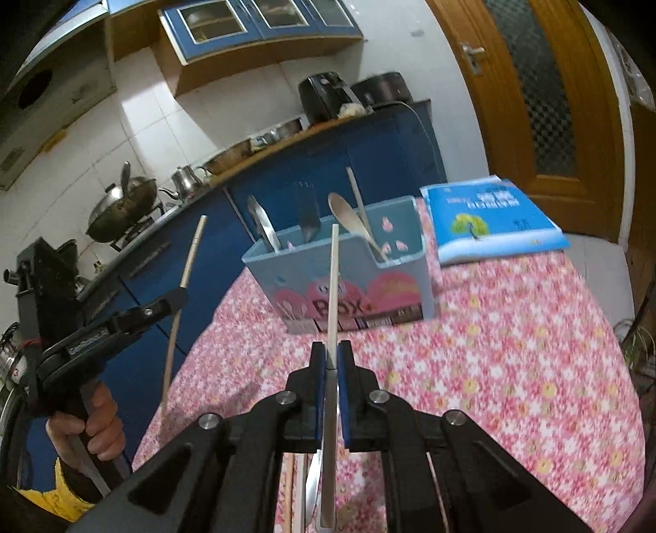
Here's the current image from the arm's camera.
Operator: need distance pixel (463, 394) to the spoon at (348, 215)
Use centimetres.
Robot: approx. 20.0 cm
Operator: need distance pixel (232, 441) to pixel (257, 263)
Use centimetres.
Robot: approx. 21.5 cm
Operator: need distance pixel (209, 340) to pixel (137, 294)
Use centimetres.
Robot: approx. 34.6 cm
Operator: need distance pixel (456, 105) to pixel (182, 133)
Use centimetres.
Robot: approx. 141.0 cm
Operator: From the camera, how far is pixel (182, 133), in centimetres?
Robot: approx. 85.2 cm
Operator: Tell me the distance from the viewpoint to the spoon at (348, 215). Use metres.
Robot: approx. 0.251 m
